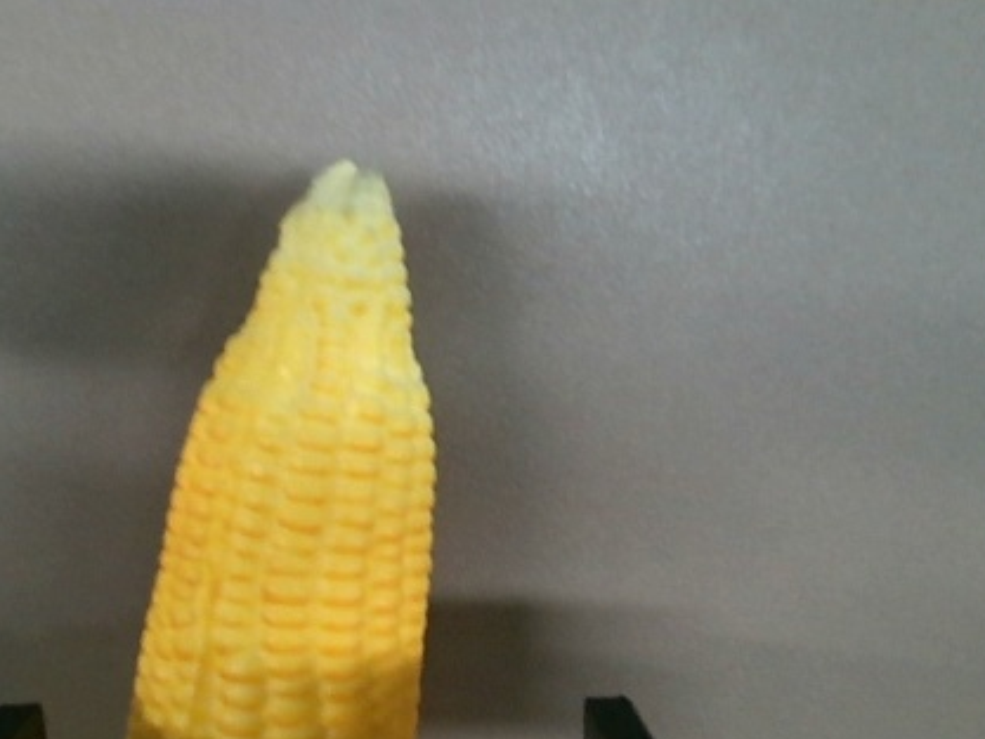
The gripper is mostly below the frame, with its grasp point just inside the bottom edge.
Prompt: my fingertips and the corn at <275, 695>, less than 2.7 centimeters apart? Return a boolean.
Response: False

